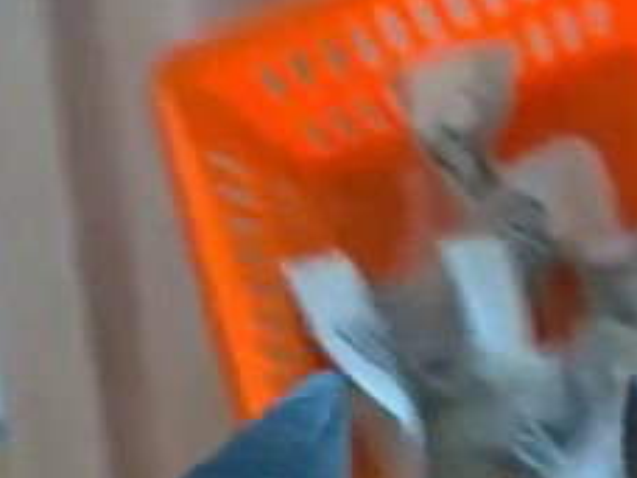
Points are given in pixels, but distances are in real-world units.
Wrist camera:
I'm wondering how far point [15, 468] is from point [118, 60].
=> 11.2 centimeters
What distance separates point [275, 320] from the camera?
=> 18.6 centimeters
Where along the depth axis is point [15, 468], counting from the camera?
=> 24.3 centimeters
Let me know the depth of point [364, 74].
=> 19.9 centimeters
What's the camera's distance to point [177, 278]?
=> 23.8 centimeters
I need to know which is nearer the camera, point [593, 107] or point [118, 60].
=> point [593, 107]
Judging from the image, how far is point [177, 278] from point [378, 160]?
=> 6.0 centimeters
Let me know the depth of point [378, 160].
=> 22.5 centimeters
